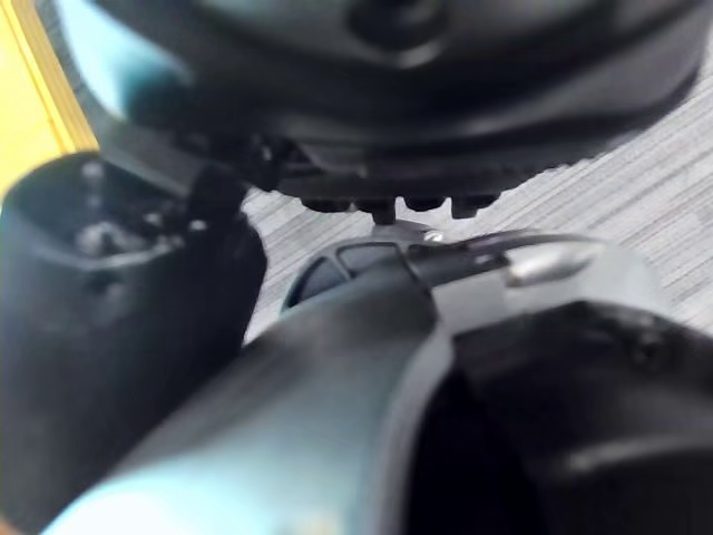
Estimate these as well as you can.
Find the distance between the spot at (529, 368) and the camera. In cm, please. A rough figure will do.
8cm
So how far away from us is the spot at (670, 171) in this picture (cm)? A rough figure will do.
53cm
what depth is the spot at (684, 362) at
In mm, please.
70mm
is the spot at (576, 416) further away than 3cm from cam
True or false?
True
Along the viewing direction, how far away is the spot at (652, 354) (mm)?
73mm
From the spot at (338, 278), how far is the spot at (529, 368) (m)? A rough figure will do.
0.09m
